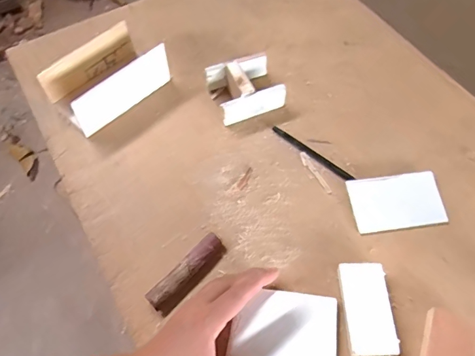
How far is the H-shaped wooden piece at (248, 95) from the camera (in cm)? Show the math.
Opposite edges: (220, 106), (283, 84)
Actual span ≈ 9.0 cm
Span in the image = √((283 - 220)² + (106 - 84)²) = 67 px
Focal length ≈ 430 px
Distance from the camera = focal length × actual span / span in the image = 430 × 9.0 / 67 = 57.8 cm
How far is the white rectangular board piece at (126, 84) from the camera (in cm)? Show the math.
Opposite edges: (75, 123), (167, 60)
Actual span ≈ 14.6 cm
Span in the image = √((167 - 75)² + (123 - 60)²) = 112 px
Distance from the camera = focal length × actual span / span in the image = 430 × 14.6 / 112 = 56.1 cm
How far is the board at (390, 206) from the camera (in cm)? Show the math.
Opposite edges: (351, 208), (440, 195)
Actual span ≈ 10.3 cm
Span in the image = √((440 - 351)² + (208 - 195)²) = 90 px
Distance from the camera = focal length × actual span / span in the image = 430 × 10.3 / 90 = 49.2 cm
